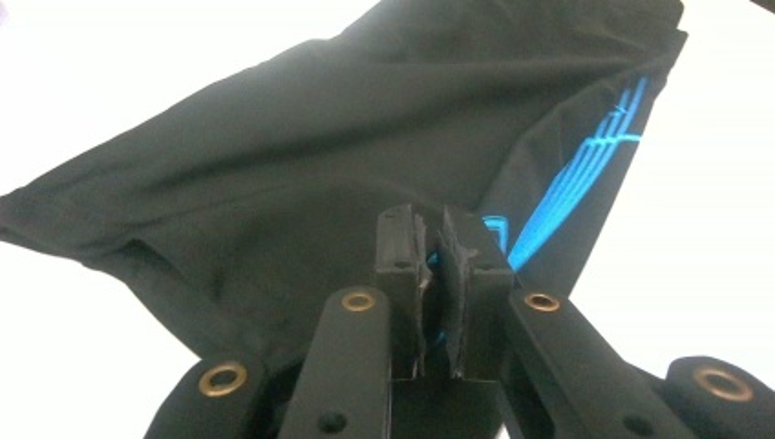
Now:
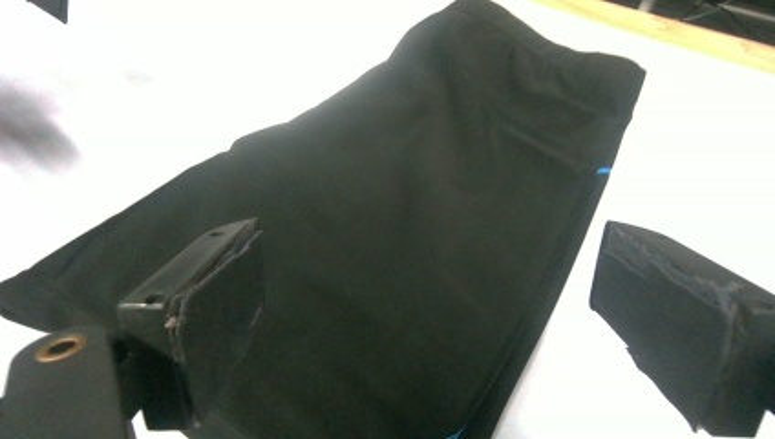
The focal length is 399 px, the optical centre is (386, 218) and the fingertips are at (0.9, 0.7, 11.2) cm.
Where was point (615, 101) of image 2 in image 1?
[664, 35]
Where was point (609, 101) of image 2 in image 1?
[658, 35]
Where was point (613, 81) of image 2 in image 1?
[663, 13]
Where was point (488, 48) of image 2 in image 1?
out of view
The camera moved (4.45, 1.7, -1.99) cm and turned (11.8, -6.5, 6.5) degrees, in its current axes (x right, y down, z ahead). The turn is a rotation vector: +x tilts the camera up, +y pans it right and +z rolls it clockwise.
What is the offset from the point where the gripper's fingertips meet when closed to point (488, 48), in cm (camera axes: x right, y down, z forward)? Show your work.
In image 1: out of view, so can't triangulate
Estimated depth ≈ 31.3 cm
Right of the camera ≈ 8.1 cm
Down from the camera ≈ -13.5 cm
Offset = (right, down, depth) − fingertips = (8.1, -13.5, 31.3) − (0.9, 0.7, 11.2) = (7.2, -14.2, 20.1) cm
Would the fingertips close on that exact spot? no
